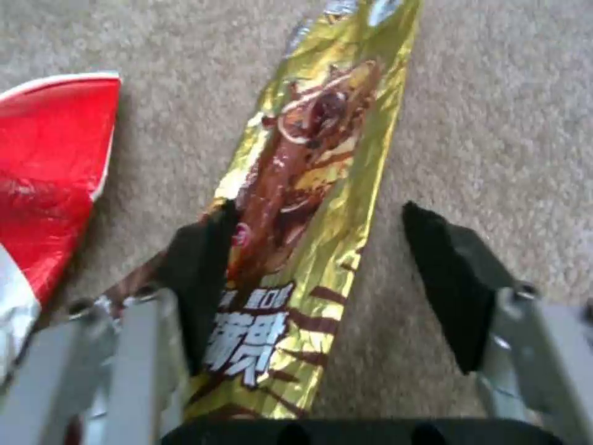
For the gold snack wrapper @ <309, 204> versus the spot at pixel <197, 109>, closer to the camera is the gold snack wrapper @ <309, 204>.
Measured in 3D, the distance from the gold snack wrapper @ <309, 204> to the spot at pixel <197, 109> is 7.4 cm.
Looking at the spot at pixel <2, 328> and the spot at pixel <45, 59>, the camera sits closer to the spot at pixel <2, 328>.
